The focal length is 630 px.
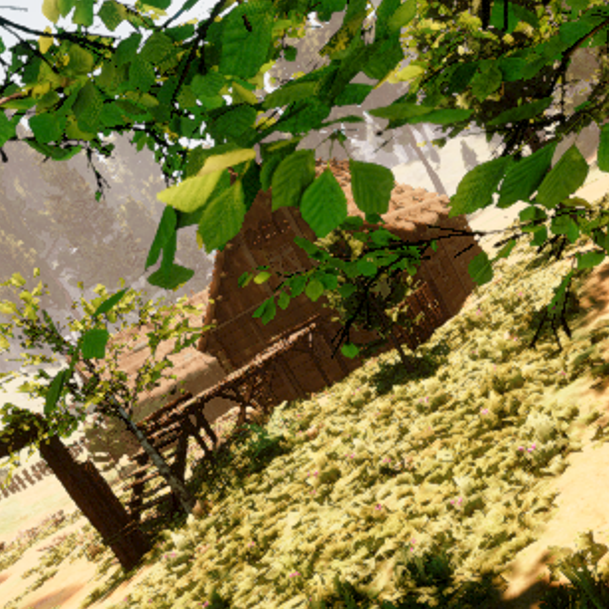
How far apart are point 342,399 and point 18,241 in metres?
82.5

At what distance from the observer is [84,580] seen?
1469 cm

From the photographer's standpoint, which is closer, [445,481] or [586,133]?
[445,481]

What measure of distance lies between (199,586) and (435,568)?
434cm

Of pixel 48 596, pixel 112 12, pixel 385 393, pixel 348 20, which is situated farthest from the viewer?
pixel 48 596

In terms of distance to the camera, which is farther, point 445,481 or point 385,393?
point 385,393

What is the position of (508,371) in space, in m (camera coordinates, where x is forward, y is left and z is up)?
(9.59, -3.23, -1.07)

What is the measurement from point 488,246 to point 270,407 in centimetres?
1712

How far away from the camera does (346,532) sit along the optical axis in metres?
8.07

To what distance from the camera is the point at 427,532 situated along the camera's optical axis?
22.1 feet

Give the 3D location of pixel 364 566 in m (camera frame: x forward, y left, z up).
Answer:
(6.75, -0.66, -2.95)

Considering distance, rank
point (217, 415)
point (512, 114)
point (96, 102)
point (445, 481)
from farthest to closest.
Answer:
point (217, 415)
point (445, 481)
point (96, 102)
point (512, 114)

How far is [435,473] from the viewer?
26.7 feet

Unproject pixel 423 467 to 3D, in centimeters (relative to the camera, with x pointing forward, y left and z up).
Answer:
(860, -169, -231)

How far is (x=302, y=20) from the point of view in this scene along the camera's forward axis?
12.3ft

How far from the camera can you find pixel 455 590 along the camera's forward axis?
17.7 feet

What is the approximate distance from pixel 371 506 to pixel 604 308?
16.8 ft

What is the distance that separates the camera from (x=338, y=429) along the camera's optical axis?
12373mm

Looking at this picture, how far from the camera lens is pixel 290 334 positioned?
22.2 metres

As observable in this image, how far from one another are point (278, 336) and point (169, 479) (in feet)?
31.7

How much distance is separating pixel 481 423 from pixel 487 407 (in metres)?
0.28

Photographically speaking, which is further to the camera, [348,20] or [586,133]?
[586,133]

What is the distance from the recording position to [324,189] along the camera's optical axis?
88cm
